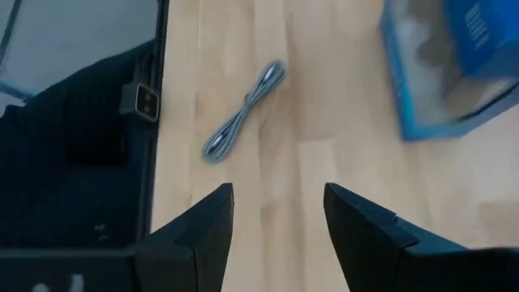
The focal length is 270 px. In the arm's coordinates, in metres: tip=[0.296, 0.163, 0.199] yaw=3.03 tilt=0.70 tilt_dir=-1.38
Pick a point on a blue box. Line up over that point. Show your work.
Blue box: pixel (482, 19)
Where the gripper would land: (310, 216)
Offset right in the image ≈ 0.112 m
Offset up in the image ≈ 0.100 m
Image right, in the arm's axes = (cos(yaw), sin(yaw)) = (cos(3.03), sin(3.03)) = (-0.994, 0.111)
Image up, in the arm's axes = (-sin(yaw), cos(yaw)) = (-0.111, -0.994)
Move = offset right × image right + offset up × image up = 0.112 × (-0.994, 0.111) + 0.100 × (-0.111, -0.994) = (-0.122, -0.087) m
New position = tip + move = (0.296, 0.163) + (-0.122, -0.087) = (0.174, 0.076) m
Length of the move = √((-0.122)² + (-0.087)²) = 0.150 m
Lined up already (within 0.02 m)? 0.150 ≥ 0.02, so no
